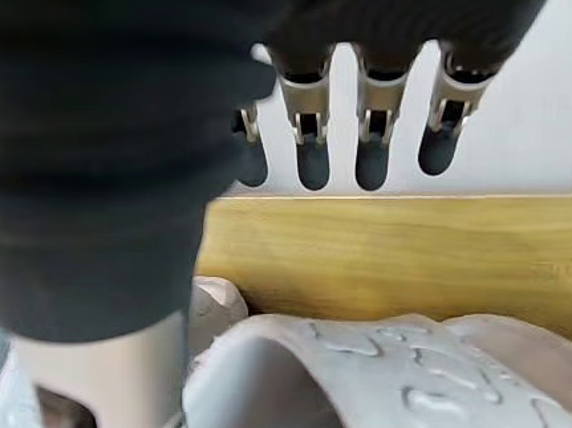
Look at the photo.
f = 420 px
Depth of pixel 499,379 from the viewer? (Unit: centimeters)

~9.3 cm

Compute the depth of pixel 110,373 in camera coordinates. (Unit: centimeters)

~6.1 cm

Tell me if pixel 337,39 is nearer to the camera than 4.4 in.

yes

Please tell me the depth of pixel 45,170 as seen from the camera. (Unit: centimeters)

~4.3 cm

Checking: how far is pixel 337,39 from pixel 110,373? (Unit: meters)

~0.064 m

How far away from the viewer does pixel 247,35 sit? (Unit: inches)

~1.8 in

